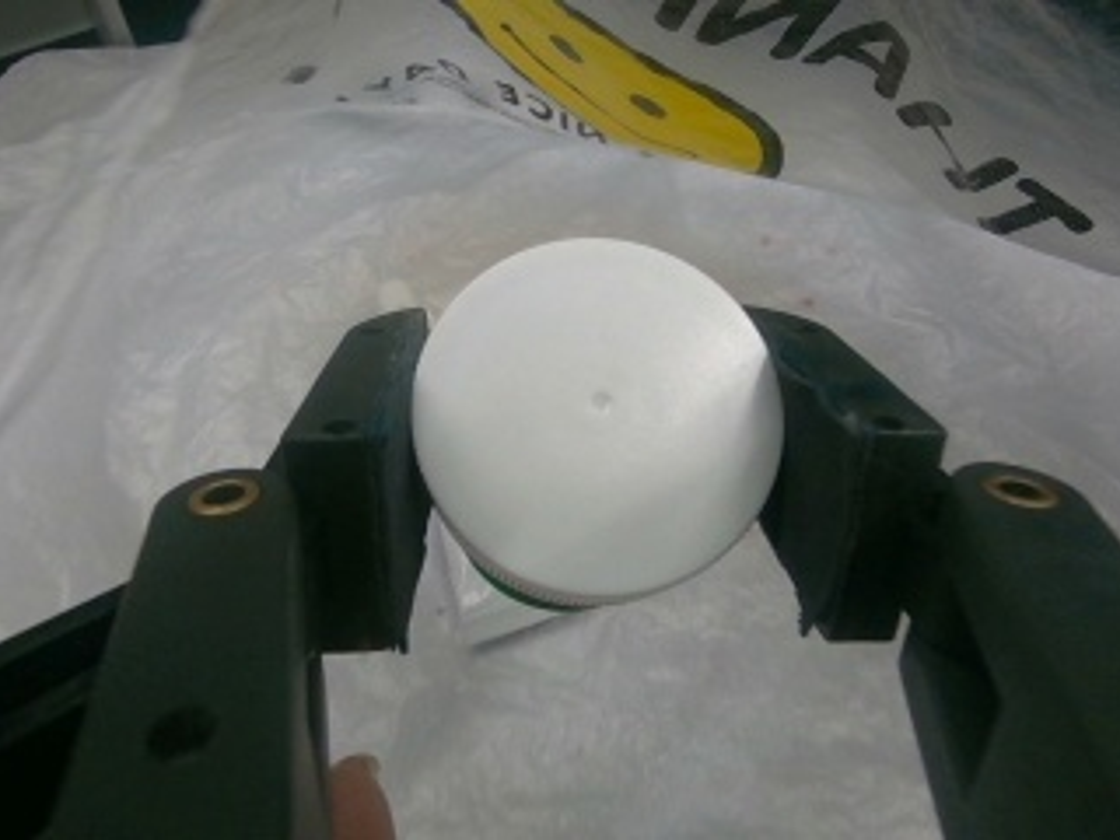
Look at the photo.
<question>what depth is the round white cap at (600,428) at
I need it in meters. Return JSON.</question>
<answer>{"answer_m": 0.07}</answer>
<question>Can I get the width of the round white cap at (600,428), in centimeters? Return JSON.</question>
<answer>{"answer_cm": 4}</answer>
